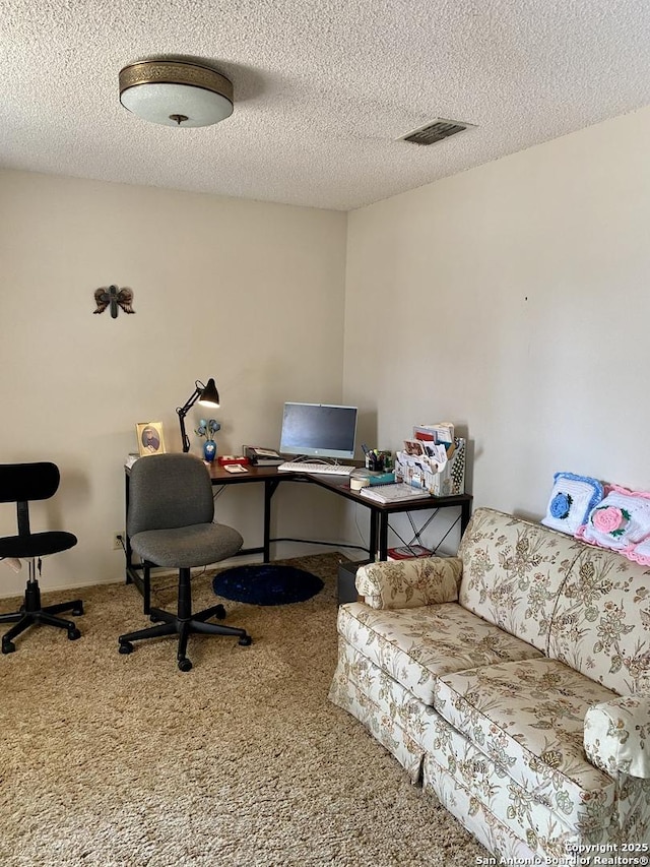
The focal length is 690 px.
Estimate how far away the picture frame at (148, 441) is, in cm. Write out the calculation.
Edge pixels: (150, 422), (150, 455)
Physical span ≈ 20.2 cm
Span in pixels = 455 - 422 = 33 px
Distance from the camera = focal length · physical span / span in pixels = 690 · 20.2 / 33 = 422.4 cm
